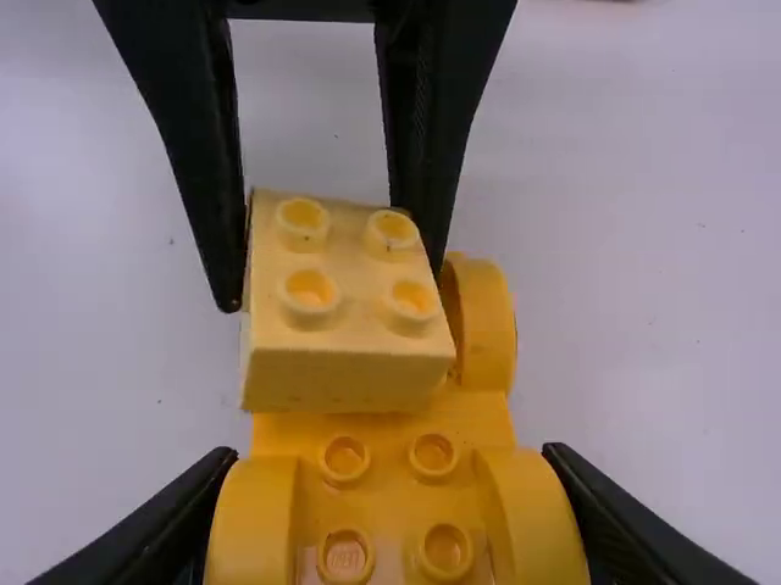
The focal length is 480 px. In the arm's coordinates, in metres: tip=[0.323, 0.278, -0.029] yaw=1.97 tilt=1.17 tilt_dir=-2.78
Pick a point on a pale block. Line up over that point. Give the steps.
Pale block: at (347, 305)
Spot straight below the gripper: (395, 473)
Gap right in the image: about -0.010 m
Gap up in the image: about 0.014 m
Image right, in the arm's axes = (cos(yaw), sin(yaw)) = (cos(1.97), sin(1.97)) = (-0.389, 0.921)
Image up, in the arm's axes = (-sin(yaw), cos(yaw)) = (-0.921, -0.389)
Move = gap right * image right + gap up * image up = -0.010 * (-0.389, 0.921) + 0.014 * (-0.921, -0.389) = (-0.009, -0.015) m
Target = tip + move = (0.323, 0.278) + (-0.009, -0.015) = (0.314, 0.263) m
Length of the move = sqrt((-0.009)^2 + (-0.015)^2) = 0.017 m
Lined up already (within 0.02 m)? 0.017 < 0.02, so yes
